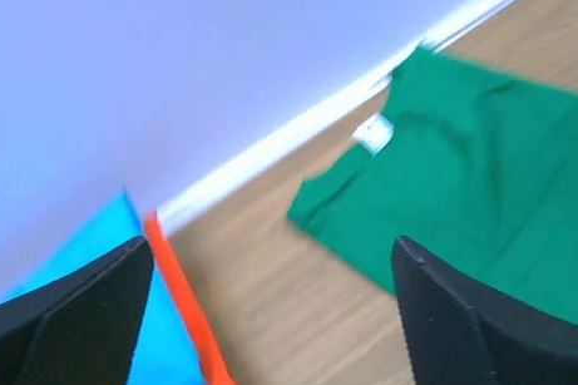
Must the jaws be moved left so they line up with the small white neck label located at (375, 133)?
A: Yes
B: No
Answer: B
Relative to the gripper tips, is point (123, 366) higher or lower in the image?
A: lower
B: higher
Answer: A
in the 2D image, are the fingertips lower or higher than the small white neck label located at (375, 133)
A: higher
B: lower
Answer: B
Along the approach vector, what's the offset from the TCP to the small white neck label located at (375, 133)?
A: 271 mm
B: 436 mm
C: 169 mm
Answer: A
